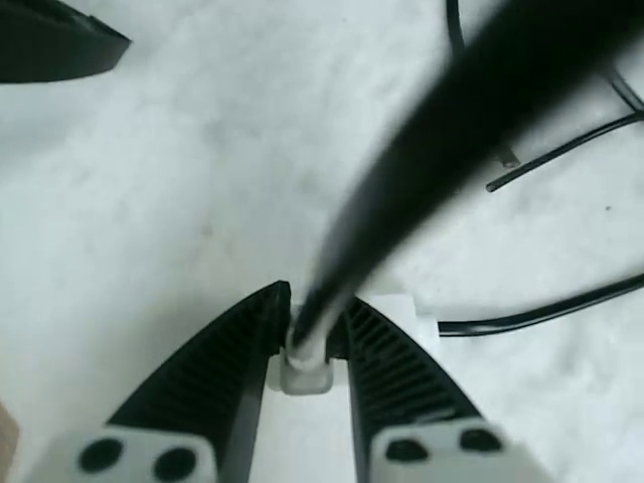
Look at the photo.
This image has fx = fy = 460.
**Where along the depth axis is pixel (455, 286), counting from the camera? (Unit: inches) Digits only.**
6.5

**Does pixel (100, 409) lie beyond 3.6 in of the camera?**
yes

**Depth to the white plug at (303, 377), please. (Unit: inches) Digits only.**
4.8

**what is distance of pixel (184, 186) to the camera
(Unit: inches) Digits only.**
7.0

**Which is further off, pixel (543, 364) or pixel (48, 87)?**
pixel (48, 87)

